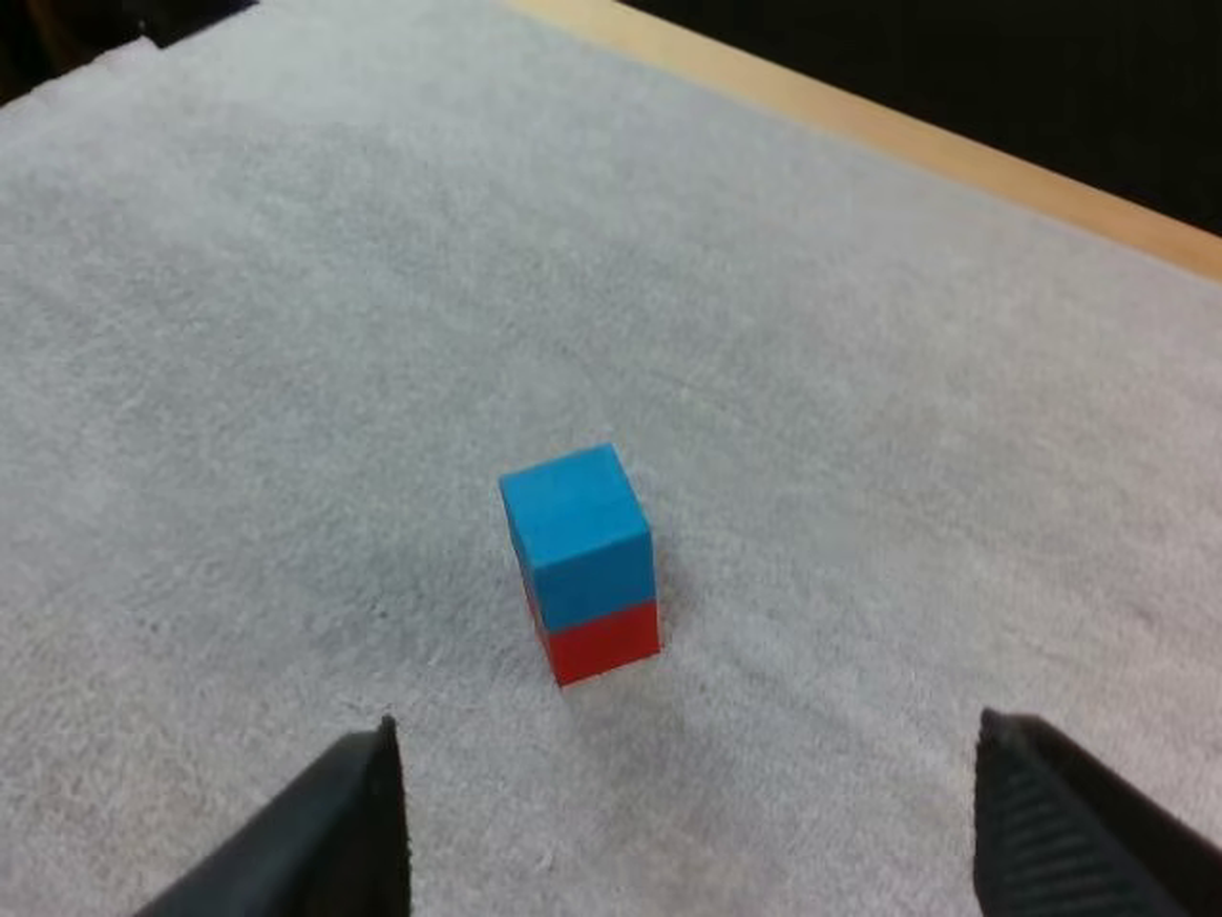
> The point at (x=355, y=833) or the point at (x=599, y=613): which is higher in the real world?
point at (x=355, y=833)
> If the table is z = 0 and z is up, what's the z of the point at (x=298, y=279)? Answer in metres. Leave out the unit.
0.000
